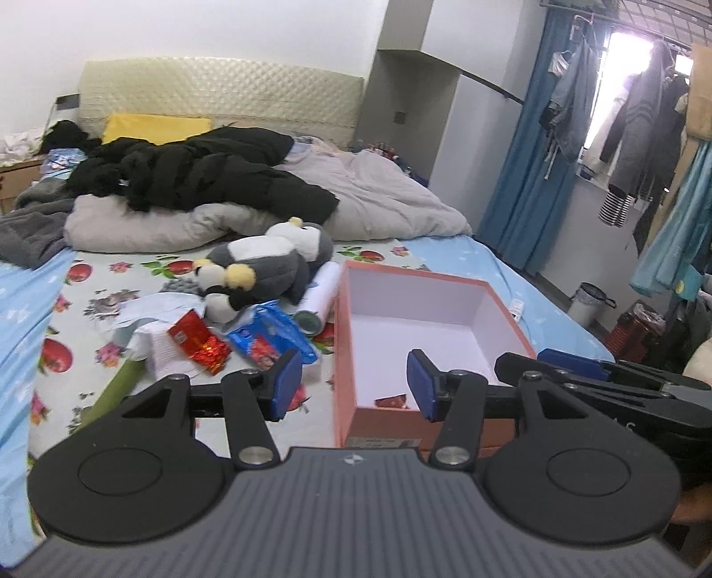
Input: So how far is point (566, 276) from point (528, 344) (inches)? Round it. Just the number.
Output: 84
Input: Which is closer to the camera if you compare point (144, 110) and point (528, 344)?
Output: point (528, 344)
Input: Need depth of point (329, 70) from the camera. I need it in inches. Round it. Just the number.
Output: 74
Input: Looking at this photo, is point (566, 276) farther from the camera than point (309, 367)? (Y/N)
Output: Y.
